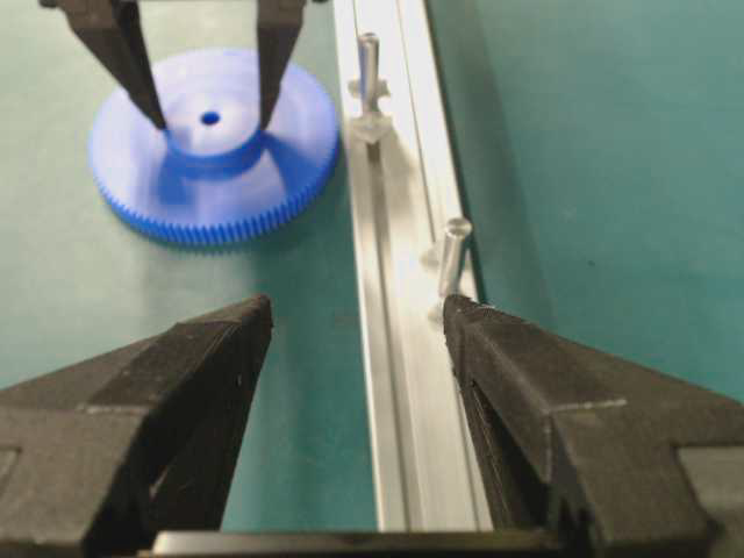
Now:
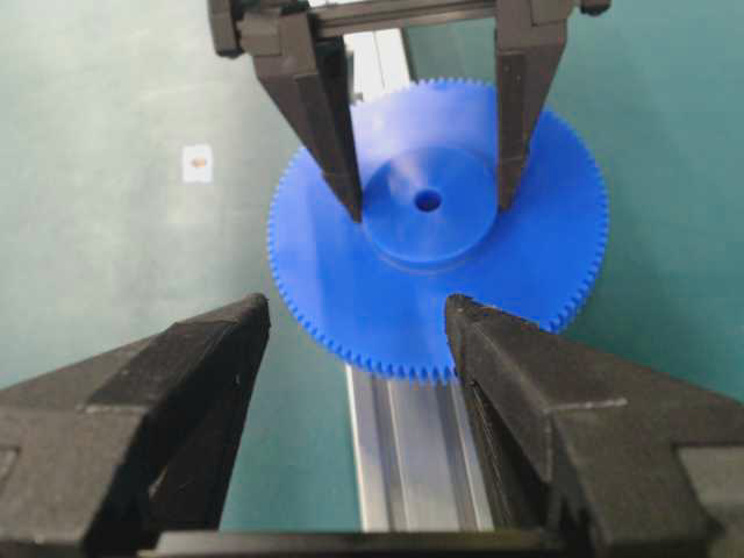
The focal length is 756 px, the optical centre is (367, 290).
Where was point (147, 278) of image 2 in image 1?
[166, 271]
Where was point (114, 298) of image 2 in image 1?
[134, 290]
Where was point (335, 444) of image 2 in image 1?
[353, 443]
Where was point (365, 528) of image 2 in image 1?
[381, 527]
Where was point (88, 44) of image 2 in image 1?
hidden
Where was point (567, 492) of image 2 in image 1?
on the gripper
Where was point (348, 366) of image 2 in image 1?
[366, 365]
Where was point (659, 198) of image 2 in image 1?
[683, 197]
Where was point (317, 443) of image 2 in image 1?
[335, 442]
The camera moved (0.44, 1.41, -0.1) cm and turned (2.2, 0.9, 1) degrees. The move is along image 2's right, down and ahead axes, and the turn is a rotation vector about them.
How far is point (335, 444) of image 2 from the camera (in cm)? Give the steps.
Same point in image 1: (353, 443)
Lens distortion: small
Corrected for the turn = (353, 443) rotated by (-2.2, -0.9, -1) degrees = (344, 474)
Parallax in y = 474 − 444 = 30 px
Pixels from centre = 474 − 290 = 184 px
Depth = (focal length × move down − pixels from centre × move ahead) ÷ parallax = (756 × 1.41 − 184 × (-0.1)) ÷ 30 = (1065.96 − (-18.4)) ÷ 30 = 1084.36 ÷ 30 = 36.1 cm
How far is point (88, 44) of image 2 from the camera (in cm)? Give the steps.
Same point in image 1: hidden, so can't triangulate
Depth ≈ 54.4 cm
